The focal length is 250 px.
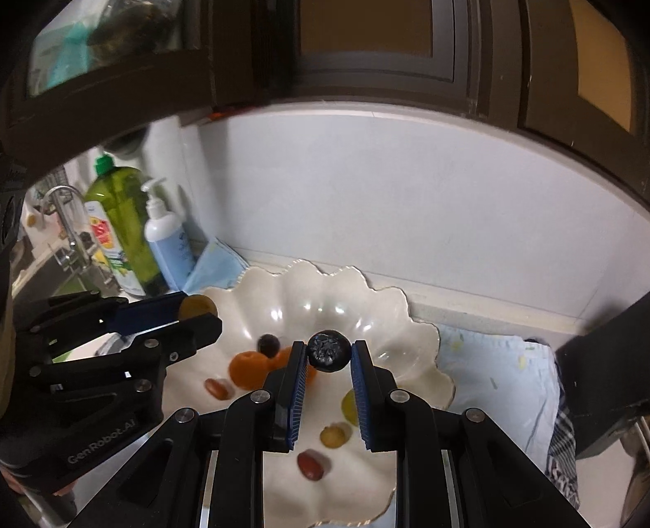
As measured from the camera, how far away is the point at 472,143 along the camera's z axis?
185mm

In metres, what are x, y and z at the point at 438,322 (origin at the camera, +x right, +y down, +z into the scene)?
(0.148, 0.074, 0.300)

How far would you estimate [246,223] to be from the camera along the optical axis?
333mm

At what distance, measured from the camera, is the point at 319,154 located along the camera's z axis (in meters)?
0.245

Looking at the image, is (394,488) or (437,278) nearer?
(394,488)

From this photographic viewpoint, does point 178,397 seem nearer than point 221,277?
Yes

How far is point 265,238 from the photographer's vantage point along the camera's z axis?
33.8cm

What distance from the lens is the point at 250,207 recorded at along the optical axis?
31.3 centimetres

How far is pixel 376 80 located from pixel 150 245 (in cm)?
40.7

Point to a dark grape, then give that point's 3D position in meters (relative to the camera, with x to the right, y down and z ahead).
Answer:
(268, 346), at (-0.062, 0.090, 0.266)

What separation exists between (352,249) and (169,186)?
0.300 meters

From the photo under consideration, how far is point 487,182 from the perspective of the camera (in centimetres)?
19.9

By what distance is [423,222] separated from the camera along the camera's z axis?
0.251m

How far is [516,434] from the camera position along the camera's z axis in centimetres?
17.2

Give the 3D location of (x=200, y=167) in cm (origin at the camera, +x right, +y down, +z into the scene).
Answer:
(-16.8, -13.3, 29.8)

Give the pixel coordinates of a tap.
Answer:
(68, 225)

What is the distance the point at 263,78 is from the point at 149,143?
0.201 meters

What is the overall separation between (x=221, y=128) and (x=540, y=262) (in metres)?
0.407

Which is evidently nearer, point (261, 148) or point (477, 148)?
point (477, 148)

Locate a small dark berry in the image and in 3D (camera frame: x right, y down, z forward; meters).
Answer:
(329, 351), at (0.002, 0.042, 0.116)
